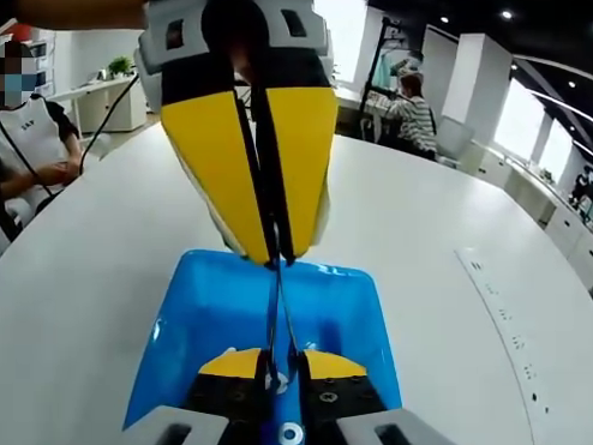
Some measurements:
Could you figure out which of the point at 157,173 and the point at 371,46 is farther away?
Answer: point at 371,46
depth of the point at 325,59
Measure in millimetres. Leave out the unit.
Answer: 79
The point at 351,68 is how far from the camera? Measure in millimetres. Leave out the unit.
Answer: 3489
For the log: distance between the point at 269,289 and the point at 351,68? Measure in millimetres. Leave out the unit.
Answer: 4276
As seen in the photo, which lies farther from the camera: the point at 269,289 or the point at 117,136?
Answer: point at 117,136
